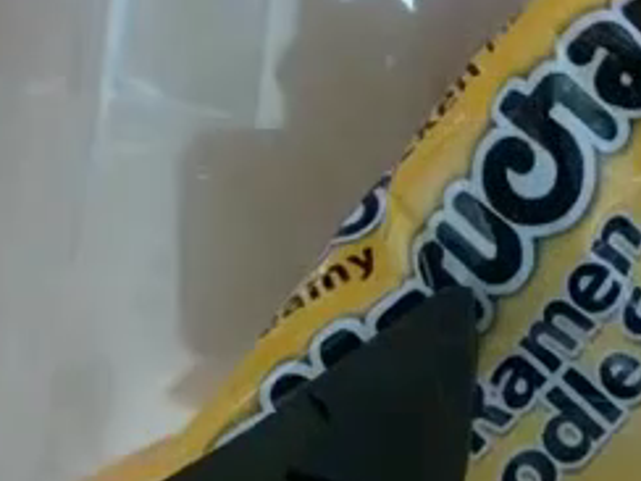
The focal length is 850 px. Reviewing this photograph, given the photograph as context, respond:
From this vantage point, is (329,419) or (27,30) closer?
(329,419)

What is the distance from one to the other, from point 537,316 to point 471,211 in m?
0.015

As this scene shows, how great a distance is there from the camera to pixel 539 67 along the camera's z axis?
0.306 ft

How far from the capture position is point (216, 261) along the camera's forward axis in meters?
0.144

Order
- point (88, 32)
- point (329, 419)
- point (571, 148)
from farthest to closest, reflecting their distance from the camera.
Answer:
1. point (88, 32)
2. point (571, 148)
3. point (329, 419)

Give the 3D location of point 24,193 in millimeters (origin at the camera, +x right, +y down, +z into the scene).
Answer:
(-45, -8, 147)

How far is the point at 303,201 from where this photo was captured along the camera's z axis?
0.139 m

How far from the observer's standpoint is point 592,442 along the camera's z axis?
9.9cm

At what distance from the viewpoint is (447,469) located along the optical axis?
0.091m

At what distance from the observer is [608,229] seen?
0.307ft

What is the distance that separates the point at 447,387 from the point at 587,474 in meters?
0.026

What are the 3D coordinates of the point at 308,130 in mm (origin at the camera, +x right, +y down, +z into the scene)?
(-1, -17, 137)

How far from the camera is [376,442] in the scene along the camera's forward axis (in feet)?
0.223

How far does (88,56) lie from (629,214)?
89 mm

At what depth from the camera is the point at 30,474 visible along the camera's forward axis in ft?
0.513

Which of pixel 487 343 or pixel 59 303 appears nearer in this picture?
pixel 487 343

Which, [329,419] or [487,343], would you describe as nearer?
[329,419]

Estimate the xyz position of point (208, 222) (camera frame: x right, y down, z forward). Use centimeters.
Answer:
(-1.7, -0.3, 14.2)

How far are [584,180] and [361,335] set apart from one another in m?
0.031

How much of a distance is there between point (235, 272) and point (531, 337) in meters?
0.059

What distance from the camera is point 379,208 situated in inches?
4.06

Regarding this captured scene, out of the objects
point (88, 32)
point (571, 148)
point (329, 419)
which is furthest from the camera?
point (88, 32)

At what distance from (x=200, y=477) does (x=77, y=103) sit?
91mm
